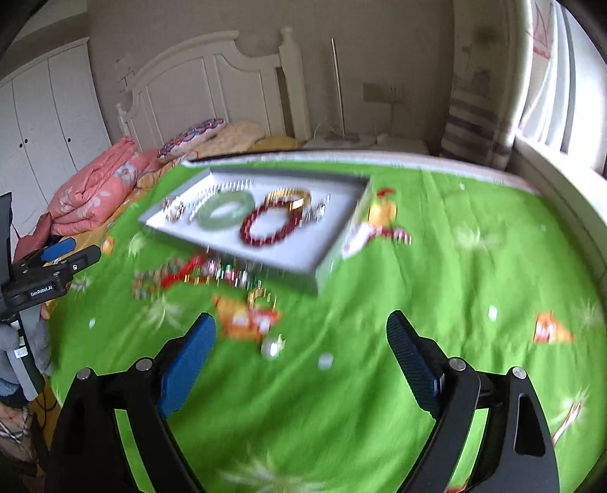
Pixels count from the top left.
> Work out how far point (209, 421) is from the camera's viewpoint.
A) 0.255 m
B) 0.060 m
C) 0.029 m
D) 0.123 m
D)
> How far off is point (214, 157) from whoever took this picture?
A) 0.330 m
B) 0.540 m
B)
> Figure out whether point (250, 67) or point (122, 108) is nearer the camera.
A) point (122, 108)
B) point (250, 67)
B)
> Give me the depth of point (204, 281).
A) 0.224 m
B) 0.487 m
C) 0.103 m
A)
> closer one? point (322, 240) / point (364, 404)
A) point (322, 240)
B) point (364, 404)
B)
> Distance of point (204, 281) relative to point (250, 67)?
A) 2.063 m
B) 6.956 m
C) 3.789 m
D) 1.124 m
D)
